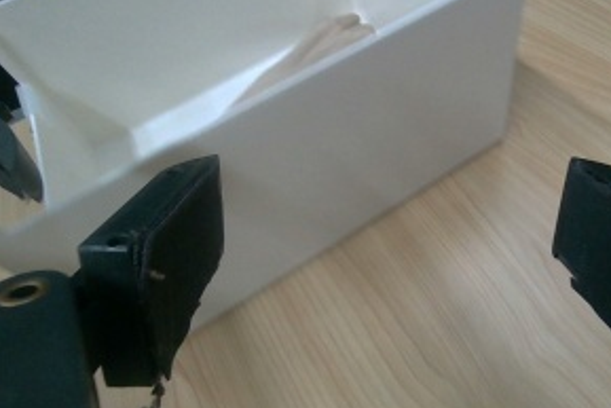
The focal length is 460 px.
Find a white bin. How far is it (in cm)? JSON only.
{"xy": [134, 43], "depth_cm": 35.9}
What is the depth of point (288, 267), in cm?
29.6
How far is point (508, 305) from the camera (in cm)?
26.5
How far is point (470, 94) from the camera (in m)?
0.276
